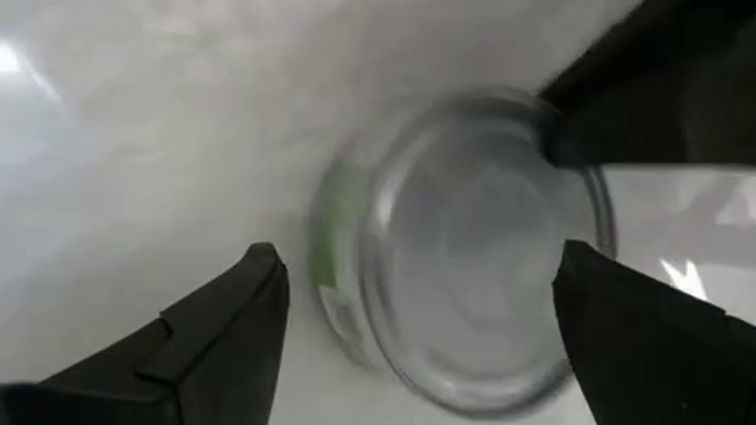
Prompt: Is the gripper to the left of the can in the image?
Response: yes

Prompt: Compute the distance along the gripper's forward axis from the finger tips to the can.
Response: roughly 36 mm

